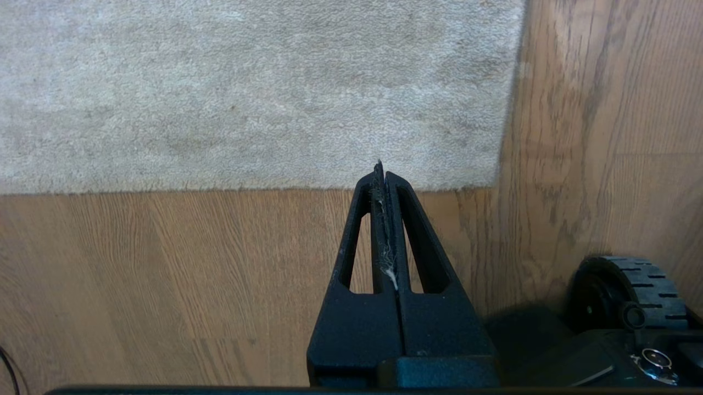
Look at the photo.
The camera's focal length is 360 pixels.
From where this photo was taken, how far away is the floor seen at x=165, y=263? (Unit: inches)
22.2 inches.

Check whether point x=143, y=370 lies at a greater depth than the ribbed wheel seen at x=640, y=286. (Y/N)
Y.

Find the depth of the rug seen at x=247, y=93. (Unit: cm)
43.4 centimetres.

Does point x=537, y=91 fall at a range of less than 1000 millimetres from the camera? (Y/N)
Y.

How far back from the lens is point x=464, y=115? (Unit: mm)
427 millimetres.

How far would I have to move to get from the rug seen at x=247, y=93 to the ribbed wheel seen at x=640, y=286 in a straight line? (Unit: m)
0.529 metres.

